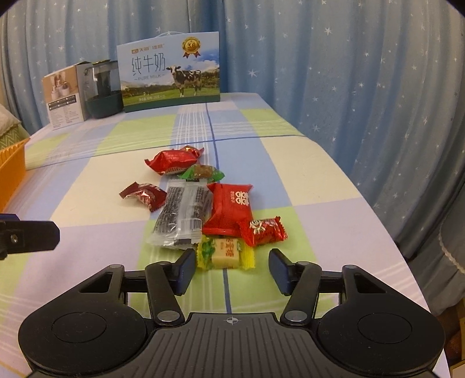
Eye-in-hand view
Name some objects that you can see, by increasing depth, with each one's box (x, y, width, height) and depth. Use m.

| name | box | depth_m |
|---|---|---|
| yellow candy packet | [196, 235, 59, 35] | 0.165 |
| red snack packet | [239, 217, 48, 30] | 0.172 |
| clear plastic snack packet | [147, 179, 64, 70] | 0.174 |
| red snack packet | [202, 183, 51, 54] | 0.193 |
| red snack packet | [119, 182, 48, 30] | 0.220 |
| green wrapped candy | [179, 164, 46, 18] | 0.229 |
| red snack packet | [145, 145, 59, 30] | 0.244 |
| brown cardboard box | [42, 62, 50, 66] | 0.428 |

